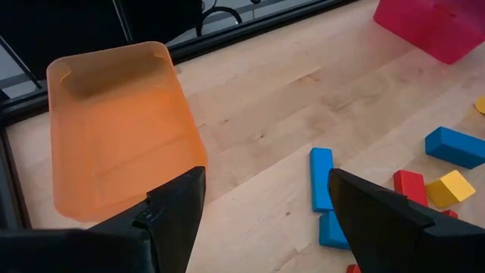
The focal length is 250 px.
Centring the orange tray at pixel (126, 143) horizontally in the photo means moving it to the right.
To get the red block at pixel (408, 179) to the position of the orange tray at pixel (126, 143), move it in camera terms 34 centimetres to the left, 4 centimetres up and 0 centimetres forward.
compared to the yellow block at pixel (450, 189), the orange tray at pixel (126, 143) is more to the left in this shot.
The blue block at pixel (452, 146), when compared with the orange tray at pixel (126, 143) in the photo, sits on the right.
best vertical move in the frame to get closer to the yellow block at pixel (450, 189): down
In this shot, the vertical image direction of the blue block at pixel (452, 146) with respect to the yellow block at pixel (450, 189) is up.
